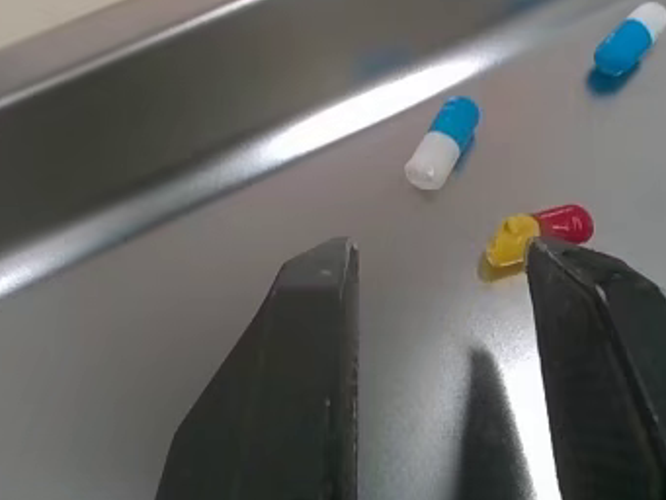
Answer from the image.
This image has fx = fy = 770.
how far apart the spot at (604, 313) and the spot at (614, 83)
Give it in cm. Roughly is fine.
9 cm
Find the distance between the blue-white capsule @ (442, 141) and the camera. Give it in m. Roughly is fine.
0.13 m
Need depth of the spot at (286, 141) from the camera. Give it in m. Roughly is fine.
0.14 m
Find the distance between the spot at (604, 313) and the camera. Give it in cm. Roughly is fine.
7 cm
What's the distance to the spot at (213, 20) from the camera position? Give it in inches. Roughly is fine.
5 in
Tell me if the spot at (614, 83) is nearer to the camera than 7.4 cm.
No
